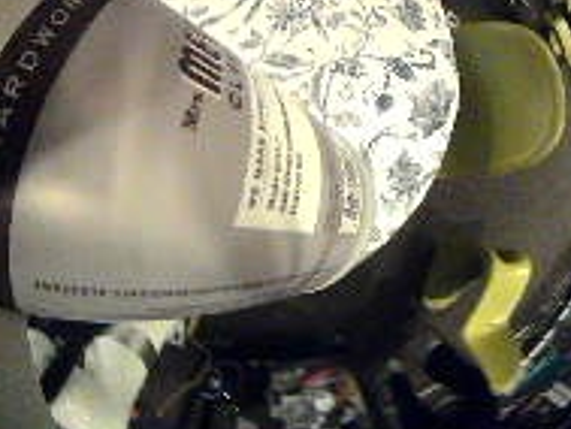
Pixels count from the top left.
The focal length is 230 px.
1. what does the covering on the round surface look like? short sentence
It's white with a dark floral pattern.
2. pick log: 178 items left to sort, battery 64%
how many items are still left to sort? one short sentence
There are 178 items left to sort.
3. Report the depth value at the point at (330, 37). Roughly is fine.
29 centimeters.
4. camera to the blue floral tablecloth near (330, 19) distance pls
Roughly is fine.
28 centimeters.
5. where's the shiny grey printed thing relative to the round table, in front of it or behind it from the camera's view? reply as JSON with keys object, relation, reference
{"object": "shiny grey printed thing", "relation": "in front of", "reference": "round table"}
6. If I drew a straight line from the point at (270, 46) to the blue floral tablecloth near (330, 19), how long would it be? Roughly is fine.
12 centimeters.
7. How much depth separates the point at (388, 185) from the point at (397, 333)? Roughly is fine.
134 centimeters.
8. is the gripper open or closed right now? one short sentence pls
I can't tell, because the gripper's fingers aren't clearly visible in this view.
